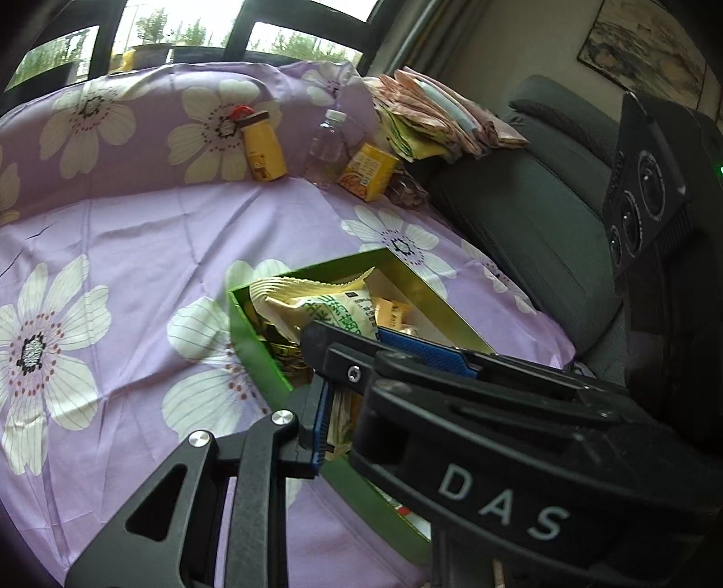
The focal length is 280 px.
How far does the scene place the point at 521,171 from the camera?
66.6 cm

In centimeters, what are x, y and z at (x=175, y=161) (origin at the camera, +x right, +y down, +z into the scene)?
(-35.2, -25.2, 38.8)

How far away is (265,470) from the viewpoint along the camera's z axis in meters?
0.06

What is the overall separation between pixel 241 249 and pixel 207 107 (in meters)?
0.33

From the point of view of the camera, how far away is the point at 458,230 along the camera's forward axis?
2.439ft

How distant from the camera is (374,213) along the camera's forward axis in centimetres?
57.1

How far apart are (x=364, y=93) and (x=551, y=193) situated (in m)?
0.58

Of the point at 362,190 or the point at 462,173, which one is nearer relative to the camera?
the point at 362,190

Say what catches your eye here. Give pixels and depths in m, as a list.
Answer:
- dark sofa [533, 226]: 0.627 m

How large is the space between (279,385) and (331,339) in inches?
4.39

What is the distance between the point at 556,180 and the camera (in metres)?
0.64

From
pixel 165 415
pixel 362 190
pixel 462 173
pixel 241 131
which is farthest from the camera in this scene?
pixel 462 173

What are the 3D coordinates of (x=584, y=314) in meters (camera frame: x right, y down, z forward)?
(0.579, 0.049, 0.550)

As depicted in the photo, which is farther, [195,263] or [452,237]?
[452,237]

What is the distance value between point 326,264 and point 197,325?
0.15 metres

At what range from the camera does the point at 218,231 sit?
0.34 metres

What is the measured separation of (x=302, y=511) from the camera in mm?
167

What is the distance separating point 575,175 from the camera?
61.8cm
